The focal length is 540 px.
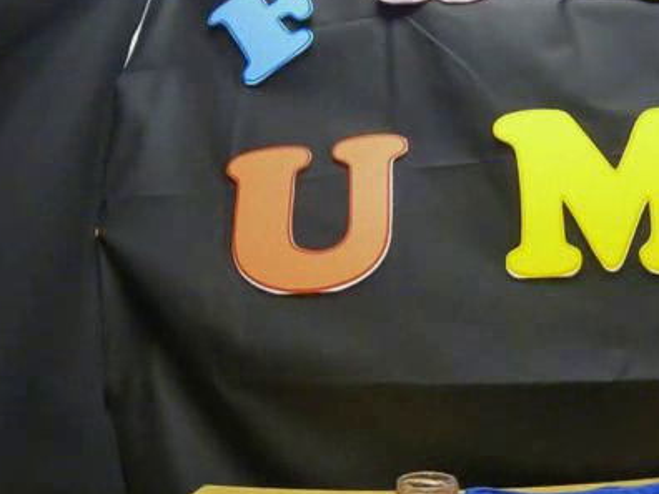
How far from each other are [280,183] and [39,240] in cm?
40.9

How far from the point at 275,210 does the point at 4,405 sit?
1.766ft

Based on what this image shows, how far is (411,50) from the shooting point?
2.857ft

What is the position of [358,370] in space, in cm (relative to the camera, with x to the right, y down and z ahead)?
(4.0, 19.4, 72.2)

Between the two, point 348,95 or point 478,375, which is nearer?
point 478,375

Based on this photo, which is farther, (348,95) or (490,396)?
(348,95)

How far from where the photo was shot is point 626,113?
706mm

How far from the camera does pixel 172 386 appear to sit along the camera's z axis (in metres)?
0.824

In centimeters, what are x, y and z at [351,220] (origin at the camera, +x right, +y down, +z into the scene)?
(3.3, -4.6, 80.3)

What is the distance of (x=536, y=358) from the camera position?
653 mm

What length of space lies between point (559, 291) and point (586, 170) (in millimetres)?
210

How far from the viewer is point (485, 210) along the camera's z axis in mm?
738

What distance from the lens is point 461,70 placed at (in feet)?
2.672

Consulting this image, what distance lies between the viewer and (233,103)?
964mm

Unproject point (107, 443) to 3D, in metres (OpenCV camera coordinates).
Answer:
(-0.381, 0.343, 0.774)

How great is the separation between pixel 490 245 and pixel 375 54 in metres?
0.454

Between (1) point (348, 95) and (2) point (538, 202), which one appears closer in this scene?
(2) point (538, 202)

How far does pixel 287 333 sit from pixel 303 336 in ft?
0.087

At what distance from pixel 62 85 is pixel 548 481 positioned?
1.127m

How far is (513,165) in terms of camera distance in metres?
0.741

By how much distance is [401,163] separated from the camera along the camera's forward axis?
803 millimetres
